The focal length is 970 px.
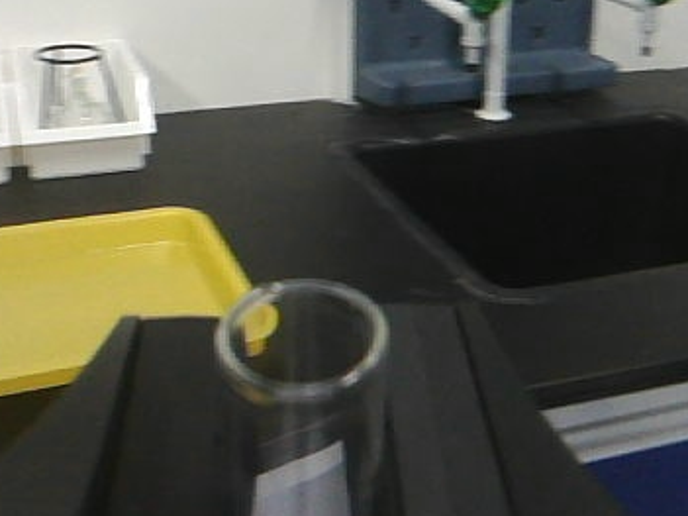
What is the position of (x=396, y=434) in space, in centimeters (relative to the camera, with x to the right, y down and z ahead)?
(0.5, 1.7, 9.7)

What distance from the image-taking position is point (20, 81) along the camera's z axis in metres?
1.113

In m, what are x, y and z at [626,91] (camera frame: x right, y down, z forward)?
(0.432, -0.256, 1.492)

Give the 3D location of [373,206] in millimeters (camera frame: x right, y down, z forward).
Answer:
(33, -57, 1082)

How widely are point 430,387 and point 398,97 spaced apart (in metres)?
1.278

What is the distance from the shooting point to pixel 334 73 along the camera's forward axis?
1.433m

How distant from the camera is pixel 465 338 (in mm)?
113

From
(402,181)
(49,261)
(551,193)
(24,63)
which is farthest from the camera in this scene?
(551,193)

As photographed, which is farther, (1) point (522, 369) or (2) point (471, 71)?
(2) point (471, 71)

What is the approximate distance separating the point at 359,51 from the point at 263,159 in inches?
11.79

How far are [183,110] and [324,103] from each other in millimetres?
209

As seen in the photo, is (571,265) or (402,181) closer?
(402,181)

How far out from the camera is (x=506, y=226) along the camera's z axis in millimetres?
1358

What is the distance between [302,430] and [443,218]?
1230 mm

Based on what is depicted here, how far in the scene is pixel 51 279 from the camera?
0.906 meters

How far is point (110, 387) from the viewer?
10.5cm

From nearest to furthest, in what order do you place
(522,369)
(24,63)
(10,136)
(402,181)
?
(522,369) < (10,136) < (24,63) < (402,181)

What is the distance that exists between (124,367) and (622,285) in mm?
870

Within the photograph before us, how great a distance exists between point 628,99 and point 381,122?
393 millimetres

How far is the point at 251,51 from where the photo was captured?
1373mm

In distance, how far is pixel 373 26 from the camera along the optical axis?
1391 millimetres

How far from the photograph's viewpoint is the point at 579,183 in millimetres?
1373

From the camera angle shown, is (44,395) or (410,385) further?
(44,395)
